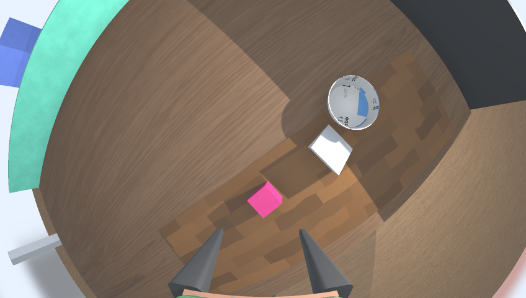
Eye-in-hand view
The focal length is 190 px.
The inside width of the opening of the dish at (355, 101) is 3.2 inches.
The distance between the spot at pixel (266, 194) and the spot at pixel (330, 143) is 4.9 inches.
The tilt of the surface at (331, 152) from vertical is 51 degrees.
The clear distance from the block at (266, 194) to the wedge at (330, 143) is 3.4 inches.
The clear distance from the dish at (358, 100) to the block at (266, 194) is 5.5 inches.
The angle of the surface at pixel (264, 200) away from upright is 90 degrees.
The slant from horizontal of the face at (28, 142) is 90 degrees.
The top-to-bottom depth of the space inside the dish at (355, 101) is 1.2 inches.
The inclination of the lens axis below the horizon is 82 degrees.
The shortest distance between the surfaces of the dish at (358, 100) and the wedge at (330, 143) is 0.4 inches.
